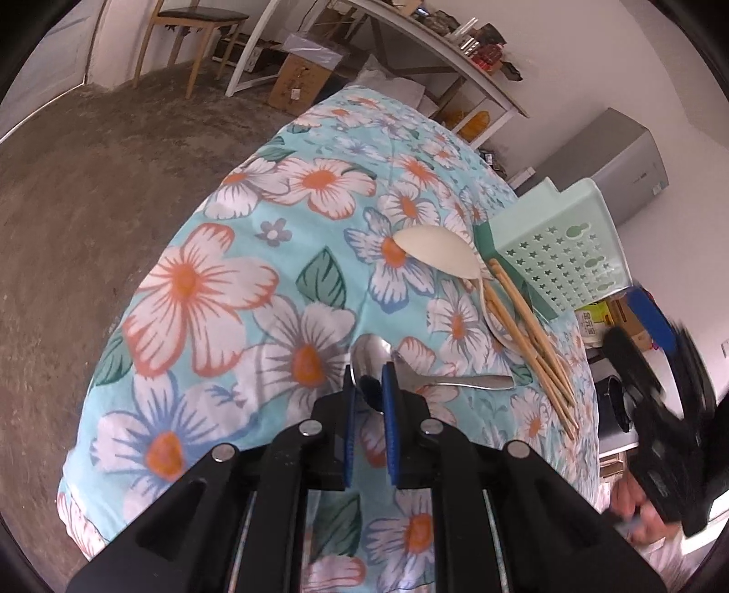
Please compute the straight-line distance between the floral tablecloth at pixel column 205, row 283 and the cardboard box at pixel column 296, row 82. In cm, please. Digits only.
137.9
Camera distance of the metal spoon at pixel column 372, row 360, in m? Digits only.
0.120
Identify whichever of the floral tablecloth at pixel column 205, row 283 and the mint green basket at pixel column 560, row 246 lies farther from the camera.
mint green basket
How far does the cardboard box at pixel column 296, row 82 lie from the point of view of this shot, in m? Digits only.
0.969
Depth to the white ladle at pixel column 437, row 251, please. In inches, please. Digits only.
6.6
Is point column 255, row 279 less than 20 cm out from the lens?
Yes.
